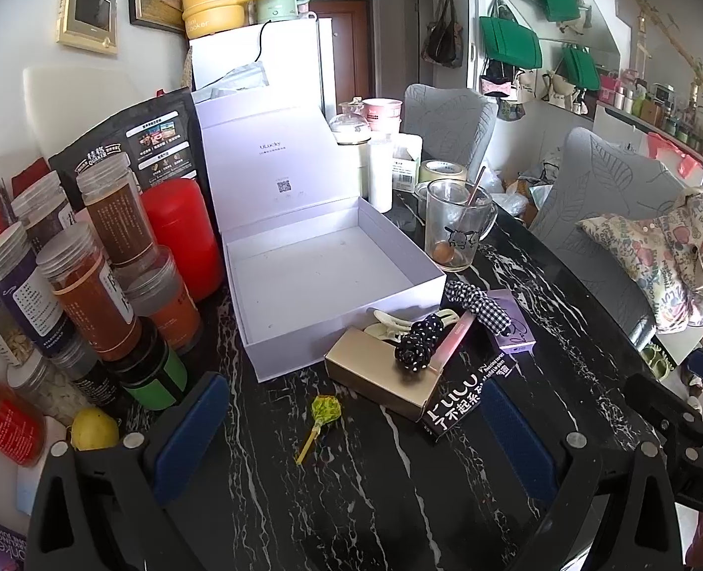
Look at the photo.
(1) Report the depth value at the spot at (x=468, y=333). (Unit: centimetres)
Solution: It's 33.2 cm away.
(2) Tell me the distance from the camera to the spot at (x=531, y=276). (Unit: centimetres)
Solution: The spot at (x=531, y=276) sits about 40.1 cm away.
(3) So which is further, the spot at (x=404, y=464) or the spot at (x=474, y=317)?
Solution: Looks like the spot at (x=474, y=317).
(4) In terms of distance to the camera, which is greater: the spot at (x=366, y=470) or the spot at (x=471, y=136)?
Solution: The spot at (x=471, y=136), by depth.
